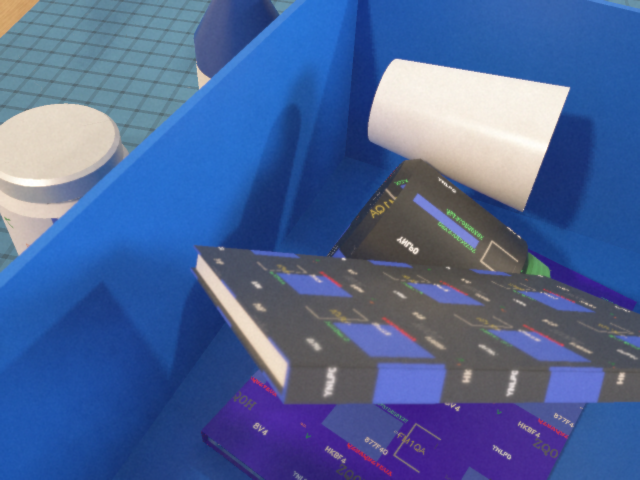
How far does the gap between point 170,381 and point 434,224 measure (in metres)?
0.171

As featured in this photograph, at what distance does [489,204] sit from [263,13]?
0.218 m

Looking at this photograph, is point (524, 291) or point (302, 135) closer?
point (524, 291)

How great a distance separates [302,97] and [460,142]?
113mm

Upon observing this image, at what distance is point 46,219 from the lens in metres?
0.317

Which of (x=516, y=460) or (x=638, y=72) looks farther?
(x=638, y=72)

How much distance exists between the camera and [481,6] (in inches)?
15.95

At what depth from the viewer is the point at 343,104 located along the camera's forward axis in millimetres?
486

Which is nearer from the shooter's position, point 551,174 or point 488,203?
point 551,174

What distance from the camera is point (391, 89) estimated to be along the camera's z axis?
35.3cm

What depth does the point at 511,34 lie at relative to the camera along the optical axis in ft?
1.340

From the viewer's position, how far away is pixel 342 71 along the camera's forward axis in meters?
0.459

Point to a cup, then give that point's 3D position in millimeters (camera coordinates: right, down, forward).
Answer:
(468, 125), at (75, -58, 337)

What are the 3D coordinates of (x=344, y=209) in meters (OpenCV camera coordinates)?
(0.018, -0.023, 0.492)

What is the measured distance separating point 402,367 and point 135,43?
564 millimetres

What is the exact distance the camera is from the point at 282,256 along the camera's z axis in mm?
267

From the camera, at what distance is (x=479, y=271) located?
0.308m

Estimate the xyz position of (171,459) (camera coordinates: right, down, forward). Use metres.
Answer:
(-0.079, 0.117, 0.355)
